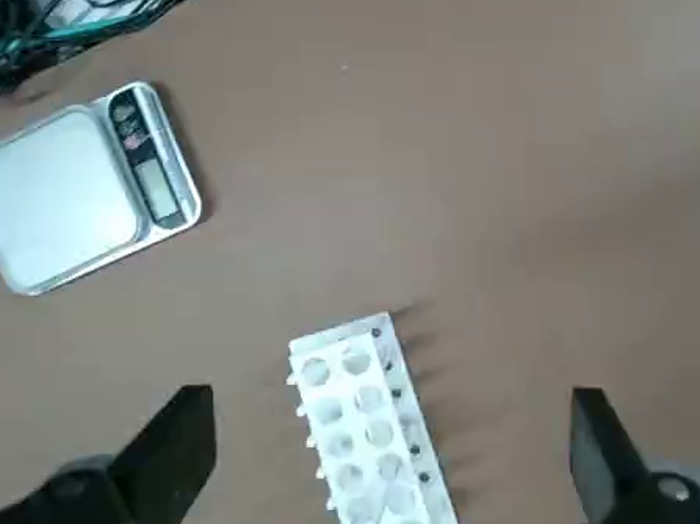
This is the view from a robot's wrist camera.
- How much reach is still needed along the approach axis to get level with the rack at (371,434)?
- 11.9 inches.
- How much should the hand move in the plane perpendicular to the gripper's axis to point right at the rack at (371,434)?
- 1.6 inches to the left and 6.9 inches down.
